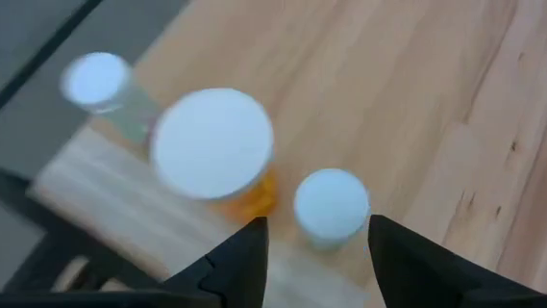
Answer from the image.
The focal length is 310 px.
- Interpolating halfway from the small white-capped bottle at (99,86) toward the white cap at (212,141), is the new point to the left or right of where you started?
A) right B) left
- A)
- If I tell the robot to shift its gripper rightward in the camera frame, will that help it reach the small white-capped bottle at (99,86)?
A) no B) yes
- A)
